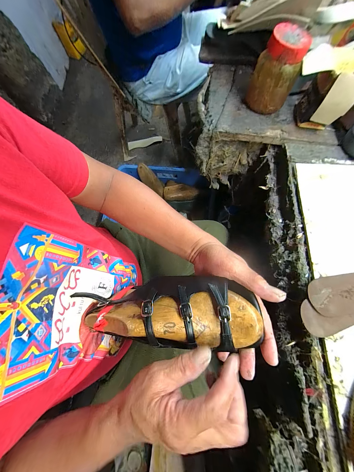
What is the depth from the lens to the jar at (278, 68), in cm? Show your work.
Edge pixels: (298, 26), (255, 112)
True size across the line of sight ≈ 19.4 cm
Size in the image = √((298 − 255)² + (112 − 26)²) = 96 px
Focal length ≈ 170 px
Distance from the camera = focal length × true size ÷ size in the image = 170 × 19.4 ÷ 96 = 34.4 cm
